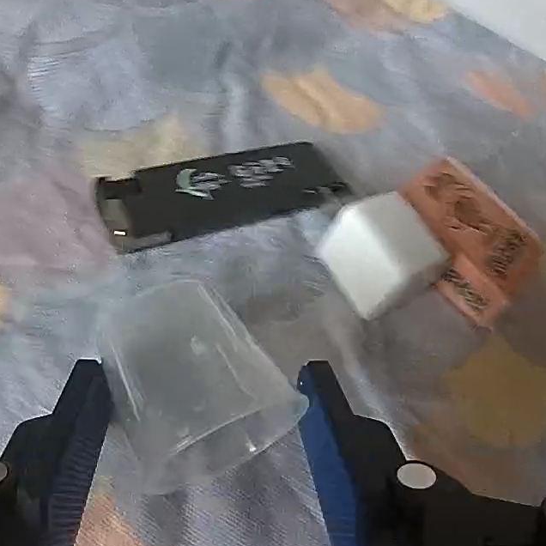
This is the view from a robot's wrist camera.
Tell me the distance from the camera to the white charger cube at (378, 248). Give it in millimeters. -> Its depth is about 144 millimeters.
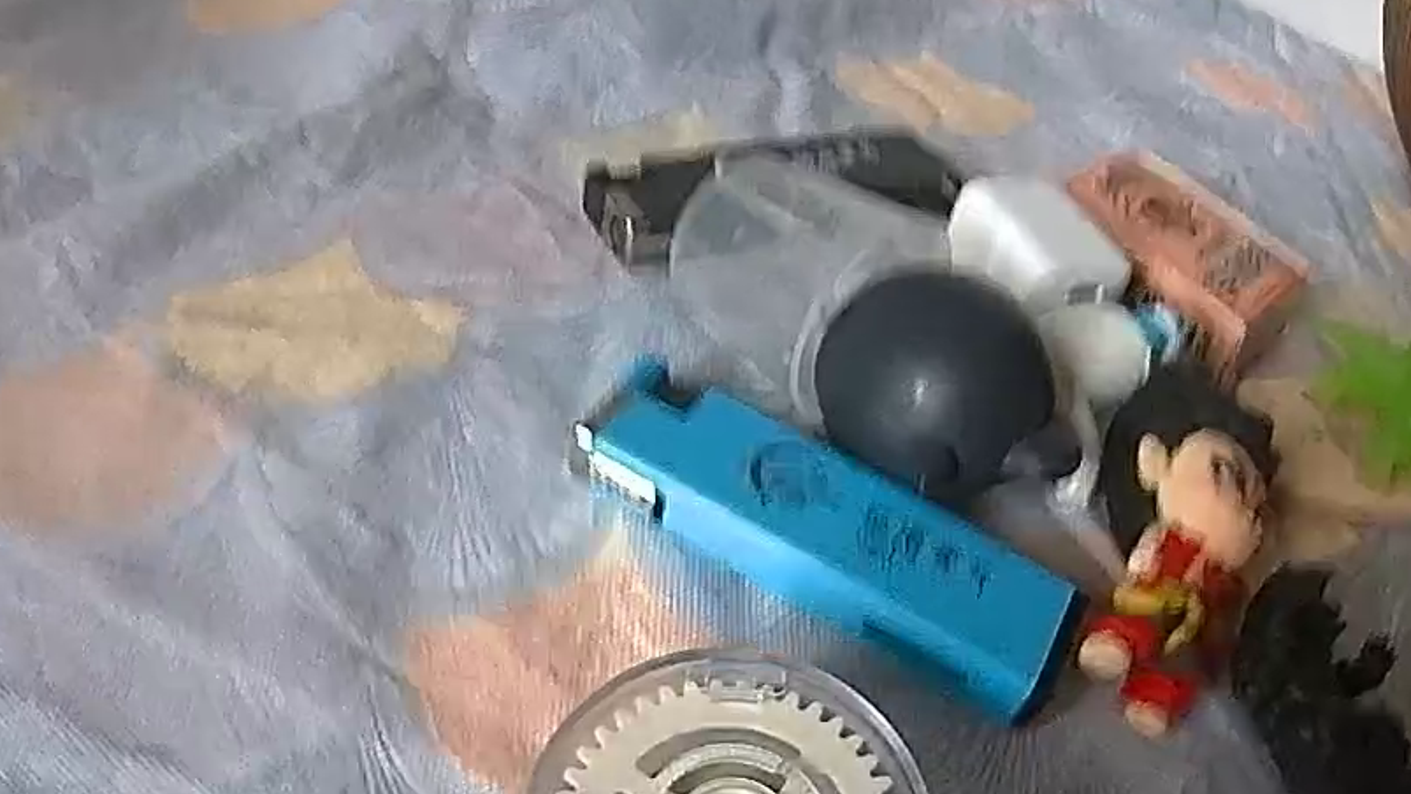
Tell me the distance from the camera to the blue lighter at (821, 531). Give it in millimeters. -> Its depth is about 156 millimeters.
